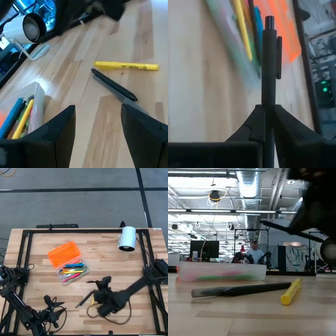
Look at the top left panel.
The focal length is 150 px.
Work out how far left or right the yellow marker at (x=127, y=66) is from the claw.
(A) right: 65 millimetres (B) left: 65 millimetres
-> A
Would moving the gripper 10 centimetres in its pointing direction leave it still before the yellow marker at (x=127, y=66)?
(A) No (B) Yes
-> B
